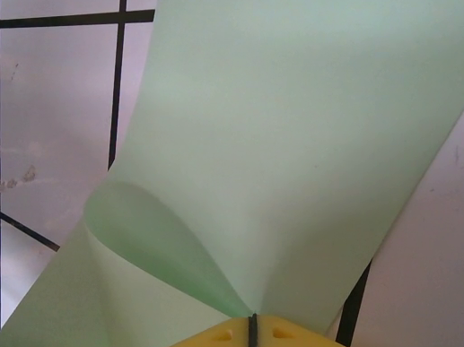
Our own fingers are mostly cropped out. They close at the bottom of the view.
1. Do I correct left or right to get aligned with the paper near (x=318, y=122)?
Right
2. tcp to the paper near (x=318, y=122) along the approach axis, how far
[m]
Roughly 0.021 m
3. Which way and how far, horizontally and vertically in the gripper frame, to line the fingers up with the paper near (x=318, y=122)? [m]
Right: 0.016 m, up: 0.052 m
